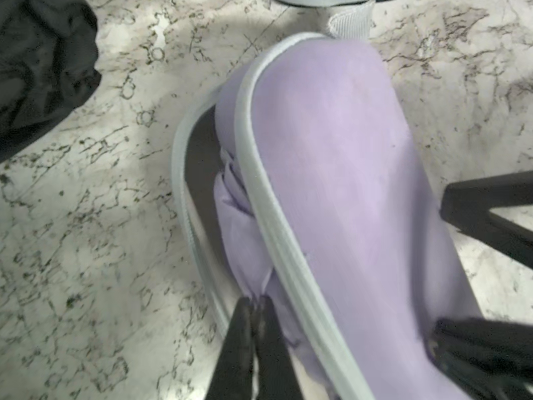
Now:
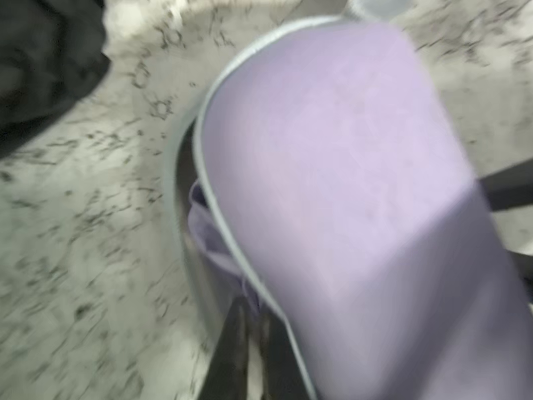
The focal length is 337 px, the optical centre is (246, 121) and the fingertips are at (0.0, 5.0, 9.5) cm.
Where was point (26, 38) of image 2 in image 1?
[29, 54]
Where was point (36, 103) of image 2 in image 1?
[35, 111]
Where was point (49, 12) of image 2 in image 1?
[49, 33]
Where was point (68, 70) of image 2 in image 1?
[64, 82]
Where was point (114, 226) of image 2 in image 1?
[102, 223]
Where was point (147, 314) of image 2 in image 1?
[132, 303]
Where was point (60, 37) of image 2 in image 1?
[58, 54]
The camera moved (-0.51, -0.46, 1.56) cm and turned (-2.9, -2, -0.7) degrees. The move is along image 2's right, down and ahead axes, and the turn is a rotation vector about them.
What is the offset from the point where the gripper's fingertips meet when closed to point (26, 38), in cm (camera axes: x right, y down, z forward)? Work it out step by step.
Match in image 1: (29, 54)
Lens distortion: small
With the camera's turn undone = (29, 54) rotated by (2.9, 2, 0.7) degrees = (44, 35)
Parallax in x = 44 - 26 = 18 px
Pixels from centre = 44 - 246 = -202 px
Depth = (focal length · move right - pixels from centre · move ahead) / parallax = (337 · (-0.51) - (-202) · 1.56) / 18 = (-171.87 - (-315.12)) / 18 = 143.25 / 18 = 8.0 cm
Right of the camera ≈ -5.2 cm
Down from the camera ≈ -1.8 cm
Offset = (right, down, depth) - fingertips = (-5.2, -1.8, 8.0) - (0.0, 5.0, 9.5) = (-5.2, -6.8, -1.5) cm
Between the fingers? no
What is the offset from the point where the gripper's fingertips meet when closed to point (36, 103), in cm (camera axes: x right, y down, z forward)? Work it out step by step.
Match in image 1: (35, 111)
Lens distortion: small
With the camera's turn undone = (35, 111) rotated by (2.9, 2, 0.7) degrees = (51, 92)
Parallax in x = 51 - 36 = 15 px
Pixels from centre = 51 - 246 = -195 px
Depth = (focal length · move right - pixels from centre · move ahead) / parallax = (337 · (-0.51) - (-195) · 1.56) / 15 = (-171.87 - (-304.2)) / 15 = 132.33 / 15 = 8.8 cm
Right of the camera = (x - centre x) · depth / focal length = (36 - 246) · 8.8 / 337 = -5.5 cm
Down from the camera = (y - centre y) · depth / focal length = (103 - 121) · 8.8 / 337 = -0.5 cm
Offset = (right, down, depth) - fingertips = (-5.5, -0.5, 8.8) - (0.0, 5.0, 9.5) = (-5.5, -5.5, -0.7) cm
Between the fingers? no
